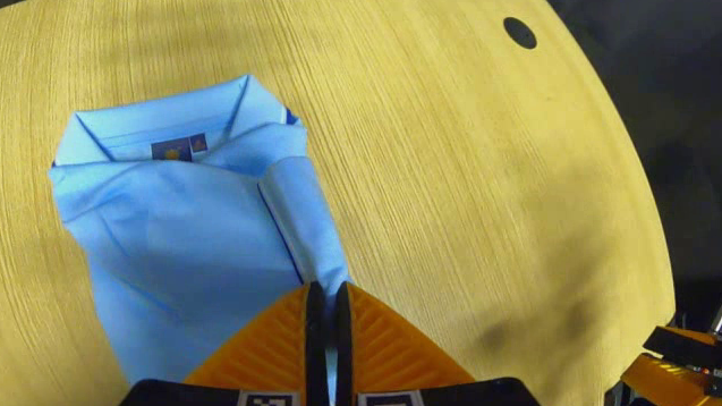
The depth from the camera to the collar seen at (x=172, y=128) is 207 millimeters.
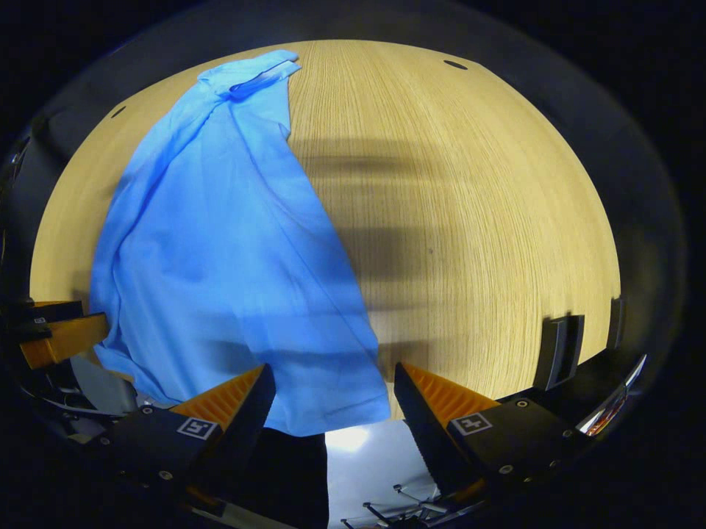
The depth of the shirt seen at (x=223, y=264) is 151 millimeters.
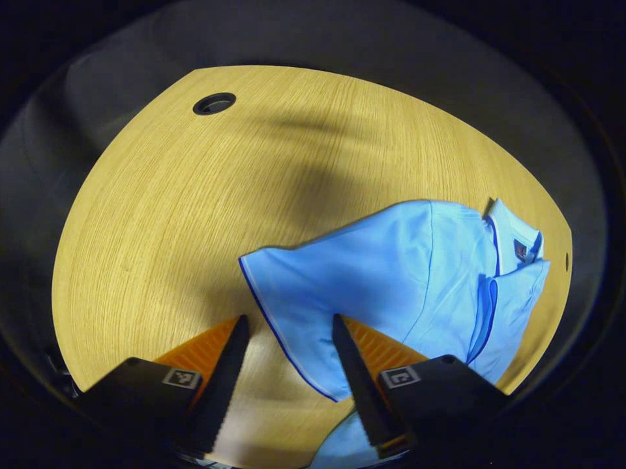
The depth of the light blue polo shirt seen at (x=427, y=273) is 154 millimeters.
